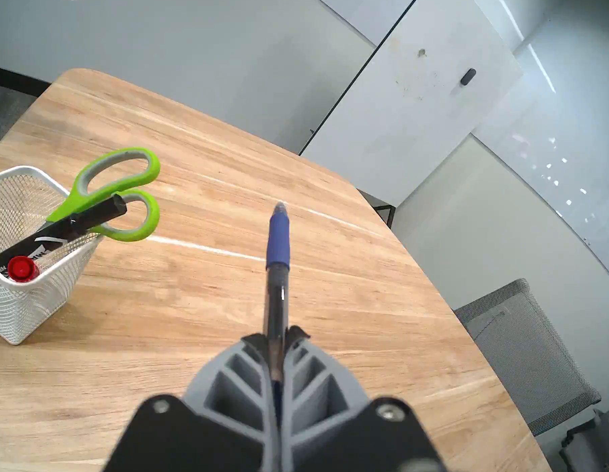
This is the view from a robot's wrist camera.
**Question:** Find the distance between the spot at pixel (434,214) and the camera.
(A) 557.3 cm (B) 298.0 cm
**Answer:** B

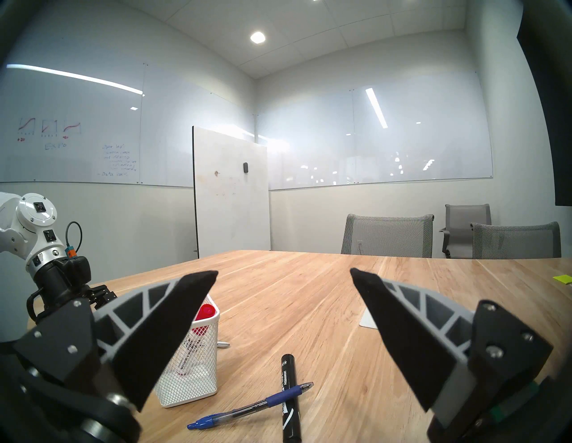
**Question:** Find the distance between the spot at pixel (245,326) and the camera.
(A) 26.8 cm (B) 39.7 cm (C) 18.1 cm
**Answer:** B

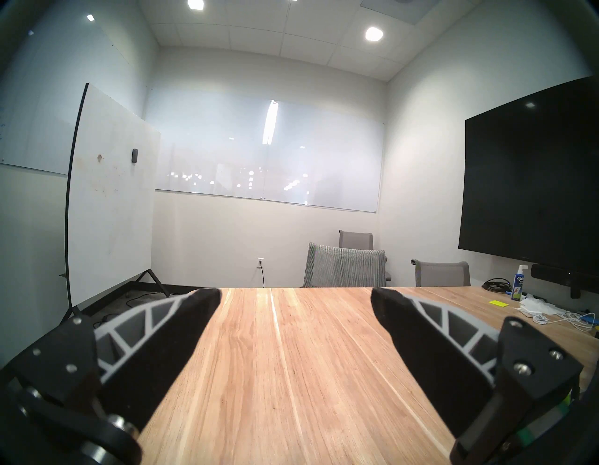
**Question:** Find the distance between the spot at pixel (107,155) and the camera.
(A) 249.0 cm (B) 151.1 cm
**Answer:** B

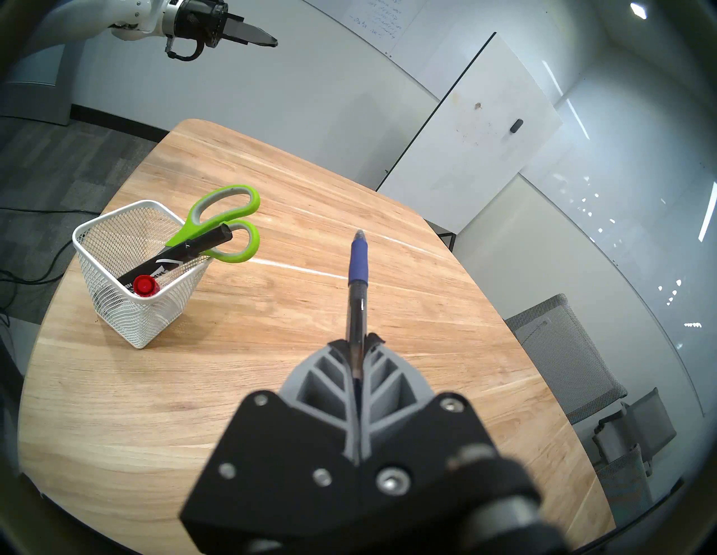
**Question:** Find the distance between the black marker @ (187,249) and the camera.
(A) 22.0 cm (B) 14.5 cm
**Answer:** A

